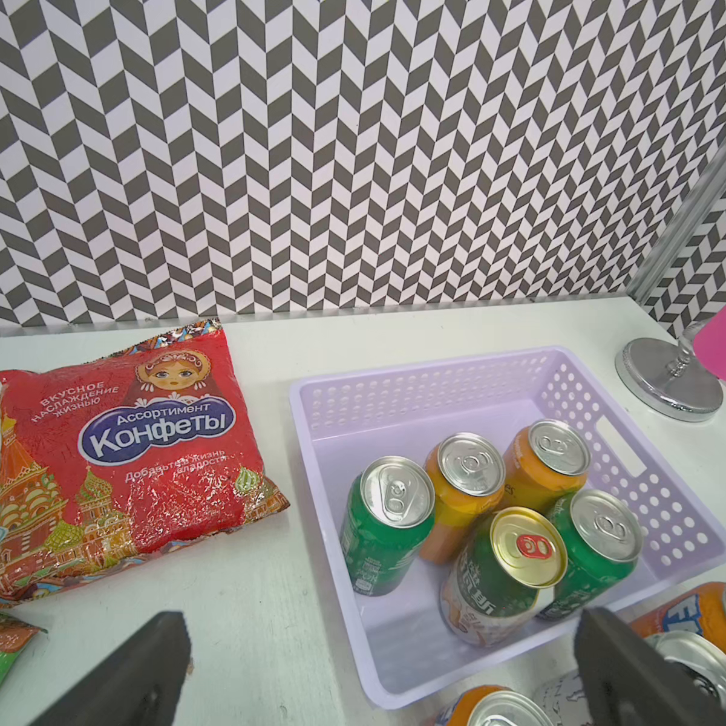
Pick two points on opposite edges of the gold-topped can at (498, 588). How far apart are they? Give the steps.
Real span ≈ 11.1 cm
Edges: (466, 641), (543, 516)
Span in the image = sqrt((543 - 466)^2 + (641 - 516)^2) = 147 px
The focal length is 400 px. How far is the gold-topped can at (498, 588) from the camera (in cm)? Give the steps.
Distance from the camera = focal length * real span / span in the image = 400 * 11.1 / 147 = 30.2 cm
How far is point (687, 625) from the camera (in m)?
0.288
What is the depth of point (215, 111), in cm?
41.1
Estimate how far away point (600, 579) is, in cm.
29.4
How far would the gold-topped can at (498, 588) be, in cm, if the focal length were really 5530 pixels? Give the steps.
Distance from the camera = focal length * real span / span in the image = 5530 * 11.1 / 147 = 417.6 cm
